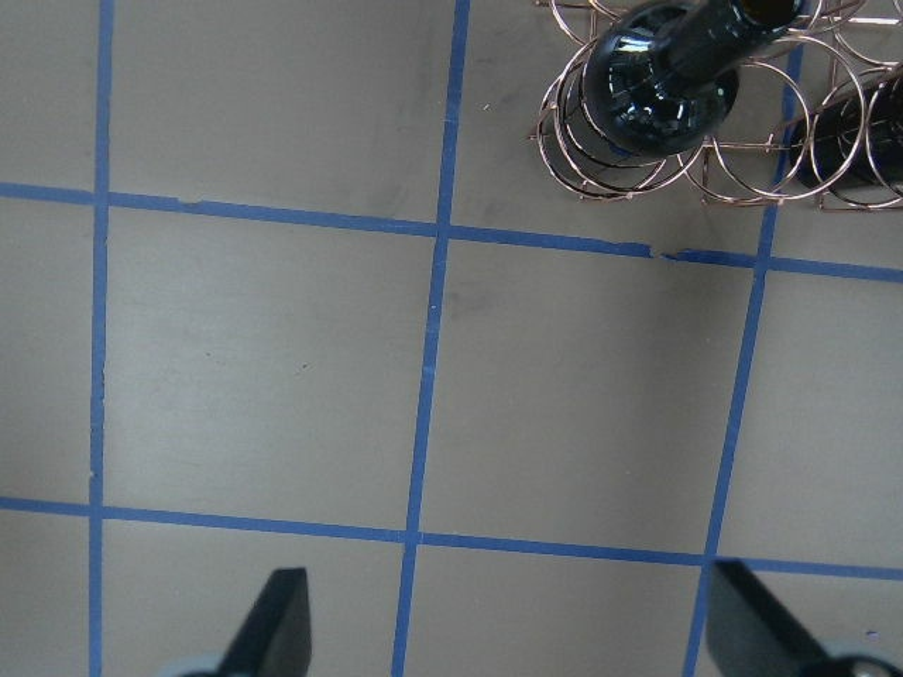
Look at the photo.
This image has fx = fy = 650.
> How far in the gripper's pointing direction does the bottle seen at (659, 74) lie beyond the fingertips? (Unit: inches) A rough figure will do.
I'd say 5 inches.
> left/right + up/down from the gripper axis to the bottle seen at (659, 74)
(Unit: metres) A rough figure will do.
To center the bottle seen at (659, 74) on the tool axis, the gripper moves 0.08 metres to the right and 0.16 metres up.
